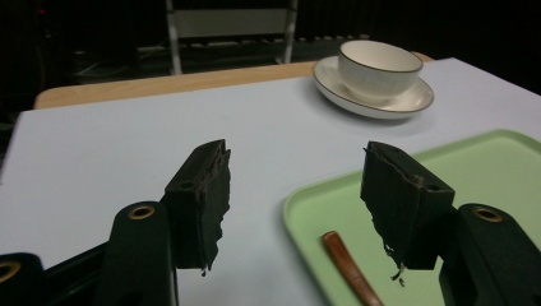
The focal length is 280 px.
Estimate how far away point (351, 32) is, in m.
2.665
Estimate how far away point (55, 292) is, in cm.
6.0
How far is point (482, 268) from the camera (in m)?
0.054
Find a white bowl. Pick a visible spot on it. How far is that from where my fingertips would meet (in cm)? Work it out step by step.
Where the fingertips would meet: at (295, 158), depth ≈ 11.2 cm
White bowl: at (377, 77), depth ≈ 35.6 cm
Forward = object depth − fingertip depth = 35.6 − 11.2 = 24.4 cm
Right of the fingertips ≈ 12.7 cm
Down from the fingertips ≈ -10.0 cm
Distance = √(forward² + right² + down²) = √(24.4² + 12.7² + (-10.0)²) = 29.3 cm
